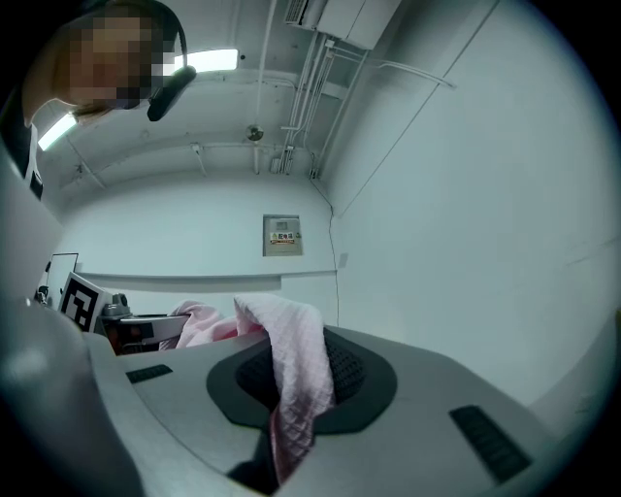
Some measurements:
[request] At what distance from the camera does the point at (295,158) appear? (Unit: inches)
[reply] 71.8in
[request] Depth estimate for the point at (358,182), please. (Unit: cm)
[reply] 136.9cm
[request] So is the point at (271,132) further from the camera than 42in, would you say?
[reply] yes
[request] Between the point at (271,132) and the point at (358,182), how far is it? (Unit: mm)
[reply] 1235mm
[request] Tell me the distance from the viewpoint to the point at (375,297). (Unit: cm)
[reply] 119.4cm
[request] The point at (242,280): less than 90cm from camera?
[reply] no
